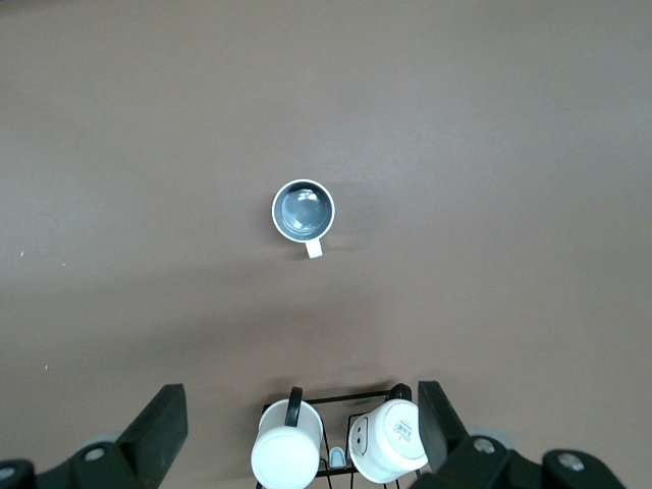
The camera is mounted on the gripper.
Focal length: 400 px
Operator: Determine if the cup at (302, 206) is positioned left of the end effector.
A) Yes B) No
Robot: A
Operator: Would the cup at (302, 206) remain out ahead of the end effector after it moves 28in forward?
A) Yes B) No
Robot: B
